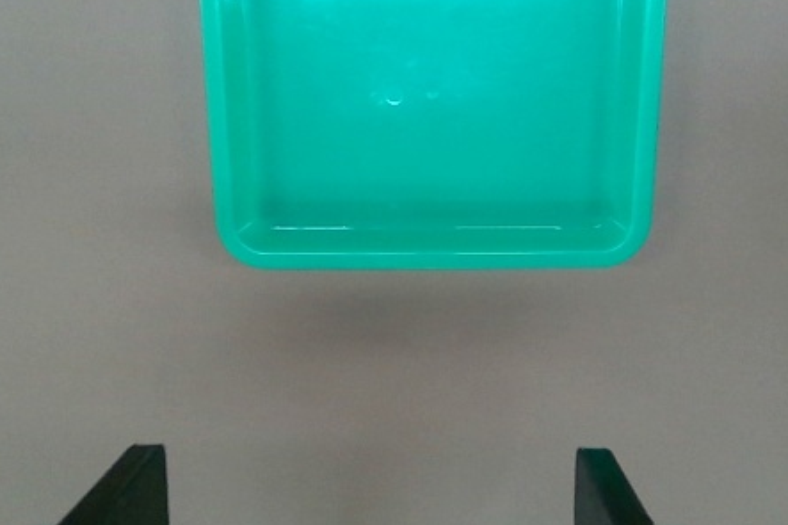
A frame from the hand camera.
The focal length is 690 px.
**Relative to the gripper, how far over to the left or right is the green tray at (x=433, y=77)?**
2.2cm to the right

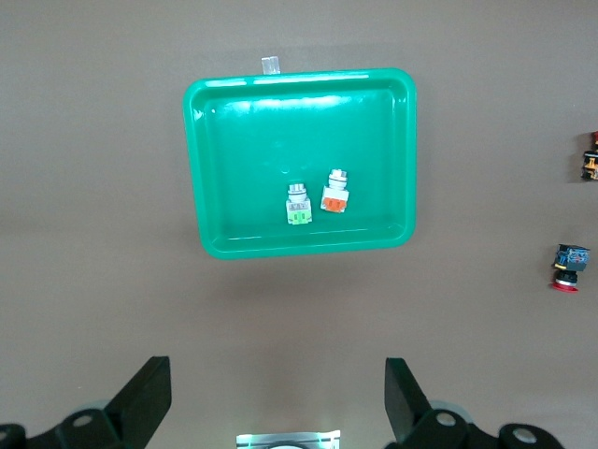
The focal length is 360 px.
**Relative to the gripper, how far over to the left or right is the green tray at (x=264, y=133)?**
4.6cm to the left

